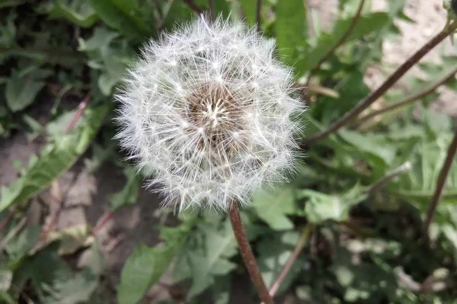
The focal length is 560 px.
Estimate the distance from the camera to the bare stem @ (290, 260). No need to be exact.
Answer:
21 cm.
